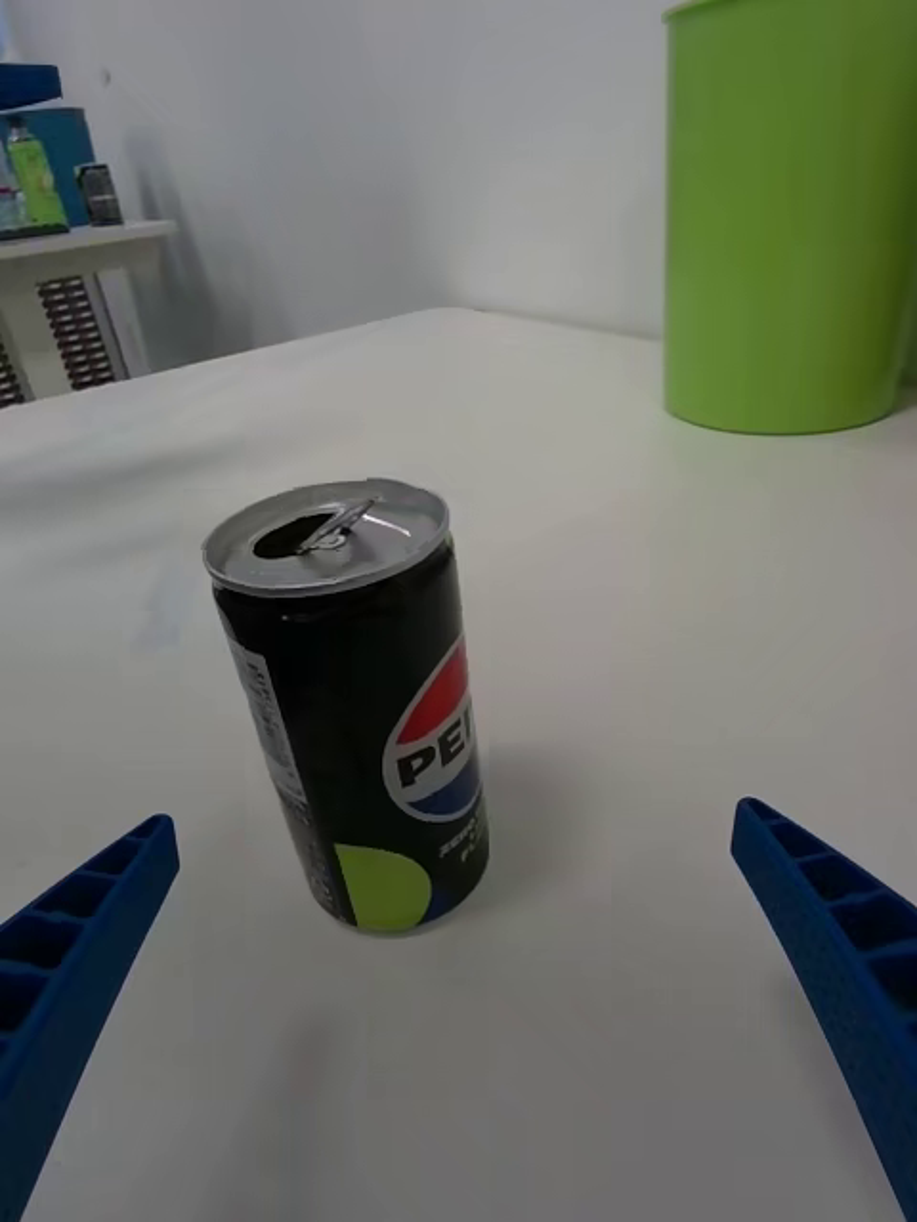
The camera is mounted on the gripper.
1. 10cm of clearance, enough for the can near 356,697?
yes
